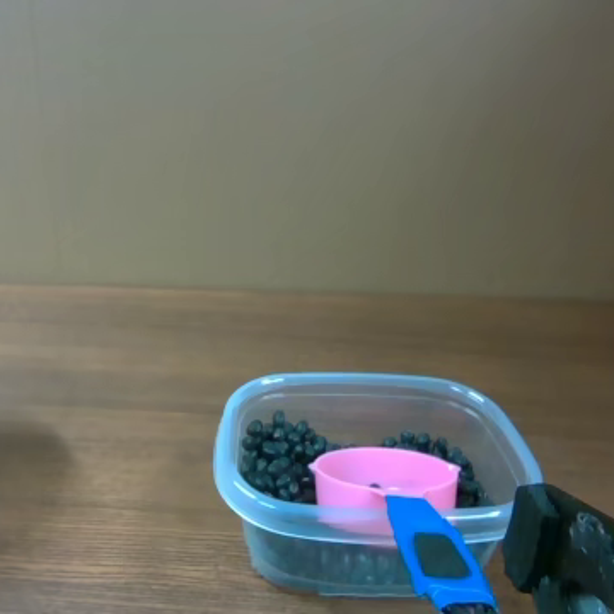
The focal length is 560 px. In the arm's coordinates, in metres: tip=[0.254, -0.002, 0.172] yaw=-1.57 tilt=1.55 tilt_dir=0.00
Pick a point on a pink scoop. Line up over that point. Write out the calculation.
Pink scoop: pixel (357, 492)
Spot straight below the gripper: below the image
Gap right in the image ≈ 0.052 m
Gap up in the image ≈ 0.130 m
Image right, in the arm's axes = (cos(yaw), sin(yaw)) = (cos(-1.57), sin(-1.57)) = (0.001, -1.000)
Image up, in the arm's axes = (-sin(yaw), cos(yaw)) = (1.000, 0.001)
Move = gap right × image right + gap up × image up = 0.052 × (0.001, -1.000) + 0.130 × (1.000, 0.001) = (0.130, -0.052) m
Target = tip + move = (0.254, -0.002) + (0.130, -0.052) = (0.384, -0.054) m
Length of the move = √(0.130² + (-0.052)²) = 0.140 m
Already lined up (within 0.02 m)? 0.140 ≥ 0.02, so no
